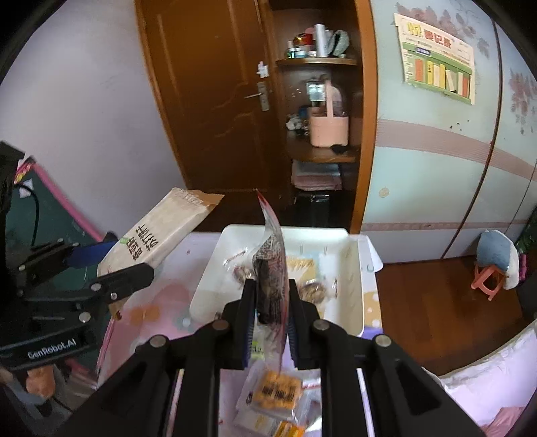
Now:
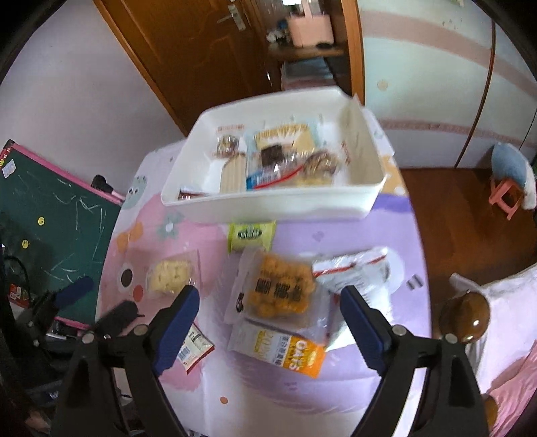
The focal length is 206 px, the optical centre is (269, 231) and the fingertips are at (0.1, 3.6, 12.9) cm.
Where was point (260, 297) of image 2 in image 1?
[264, 396]
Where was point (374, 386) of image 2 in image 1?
out of view
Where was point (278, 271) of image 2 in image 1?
[278, 381]
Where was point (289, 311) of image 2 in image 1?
[283, 407]
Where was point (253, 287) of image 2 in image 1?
[260, 390]
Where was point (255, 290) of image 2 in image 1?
[261, 392]
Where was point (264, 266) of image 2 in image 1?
[269, 377]
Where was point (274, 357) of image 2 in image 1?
[269, 432]
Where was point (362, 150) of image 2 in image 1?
[353, 291]
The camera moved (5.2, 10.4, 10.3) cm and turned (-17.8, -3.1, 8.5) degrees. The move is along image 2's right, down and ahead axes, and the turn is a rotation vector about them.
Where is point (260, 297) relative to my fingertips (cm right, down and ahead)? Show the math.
Match in image 1: (264, 396)
Lens distortion: too large to triangulate
Depth ≈ 22.2 cm
Right of the camera ≈ -0.9 cm
Down from the camera ≈ 7.4 cm
From the fingertips = (right, down, depth) - fingertips = (-0.9, 7.4, 22.2) - (0.1, 3.6, 12.9) = (-1.0, 3.8, 9.3) cm
Is that point where the fingertips would close? no
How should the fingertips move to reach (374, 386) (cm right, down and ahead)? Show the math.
Match in image 1: out of view, so can't triangulate
Depth ≈ 17.4 cm
Right of the camera ≈ 13.0 cm
Down from the camera ≈ 19.1 cm
From the fingertips = (right, down, depth) - fingertips = (13.0, 19.1, 17.4) - (0.1, 3.6, 12.9) = (12.9, 15.5, 4.5) cm
Is that point where the fingertips would close? no
